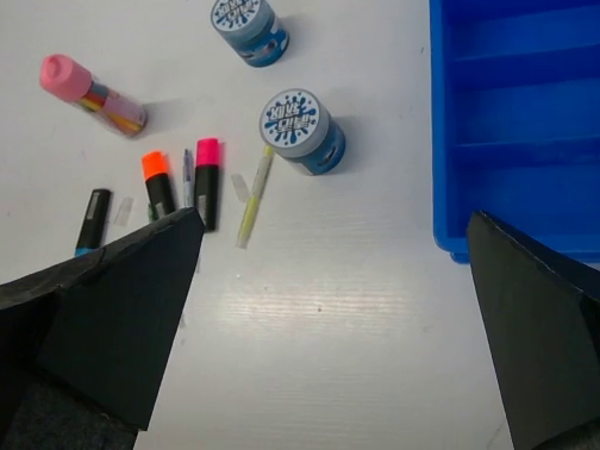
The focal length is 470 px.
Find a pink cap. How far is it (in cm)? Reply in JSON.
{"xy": [66, 77], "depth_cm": 47.0}
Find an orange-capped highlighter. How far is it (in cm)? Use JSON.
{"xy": [155, 164], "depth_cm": 53.2}
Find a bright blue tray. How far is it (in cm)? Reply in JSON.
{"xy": [575, 99], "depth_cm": 42.3}
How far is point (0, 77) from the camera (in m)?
0.70
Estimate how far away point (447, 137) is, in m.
0.37
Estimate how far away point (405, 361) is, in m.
0.39
